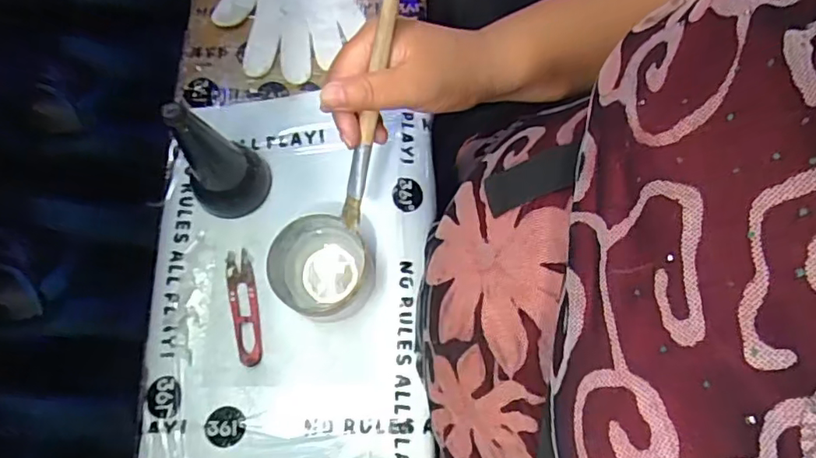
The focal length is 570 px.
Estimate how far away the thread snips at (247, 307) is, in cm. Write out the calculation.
Edge pixels: (232, 251), (252, 367)
Actual size ≈ 10.4 cm
Size in the image = sqrt((252 - 232)^2 + (367 - 251)^2) = 118 px
Depth = focal length * actual size / size in the image = 570 * 10.4 / 118 = 50.2 cm
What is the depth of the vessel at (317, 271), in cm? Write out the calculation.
Edge pixels: (317, 213), (317, 317)
Actual size ≈ 8.9 cm
Size in the image = 317 - 213 = 104 px
Depth = focal length * actual size / size in the image = 570 * 8.9 / 104 = 48.8 cm
